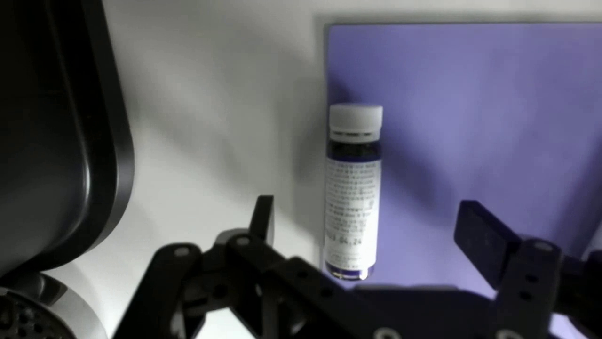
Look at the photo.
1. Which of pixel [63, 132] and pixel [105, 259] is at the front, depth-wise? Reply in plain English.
Looks like pixel [63, 132].
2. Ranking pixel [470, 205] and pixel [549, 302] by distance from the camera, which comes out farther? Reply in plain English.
Pixel [470, 205] is deeper.
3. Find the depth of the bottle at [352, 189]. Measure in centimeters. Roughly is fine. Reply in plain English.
The camera is 14 centimetres from the bottle at [352, 189].
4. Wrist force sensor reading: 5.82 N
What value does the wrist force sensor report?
5.82 N
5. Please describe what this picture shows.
A small dark bottle with a white cap and a white label lies at the edge of a flat purple item on a white surface, with a black gripper in the foreground and a black object with a rounded corner at the left.
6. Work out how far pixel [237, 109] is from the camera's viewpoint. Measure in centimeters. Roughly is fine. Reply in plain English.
Pixel [237, 109] sits about 16 centimetres away.
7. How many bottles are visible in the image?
There is one bottle visible.
